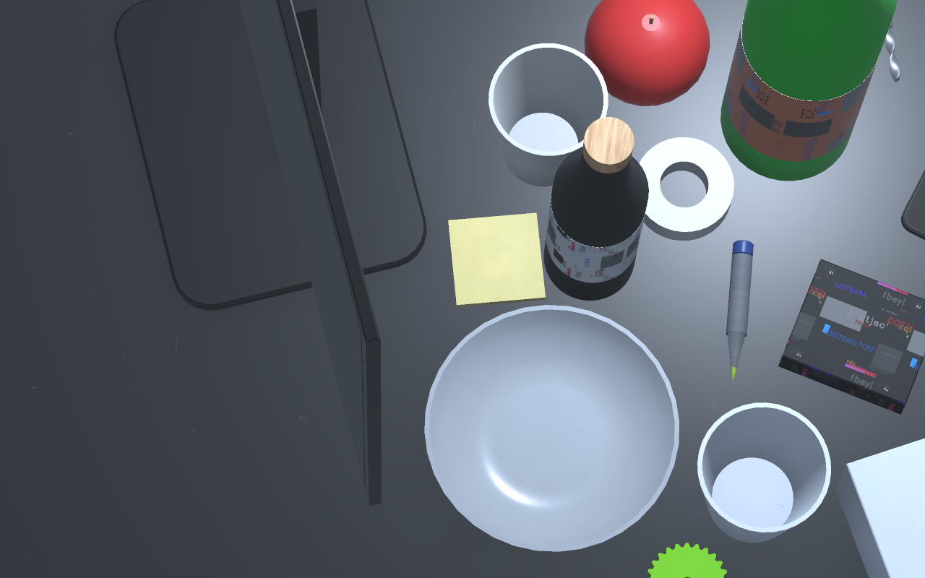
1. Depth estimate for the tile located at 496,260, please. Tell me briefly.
Depth: 246 cm.
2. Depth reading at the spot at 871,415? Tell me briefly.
It's roughly 244 cm from the lens.
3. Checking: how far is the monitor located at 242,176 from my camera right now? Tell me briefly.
I'd estimate 247 cm.
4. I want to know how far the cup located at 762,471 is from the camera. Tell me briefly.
About 242 cm.
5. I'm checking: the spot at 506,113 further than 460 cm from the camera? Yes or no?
No
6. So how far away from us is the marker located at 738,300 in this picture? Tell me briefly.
244 cm, roughly.
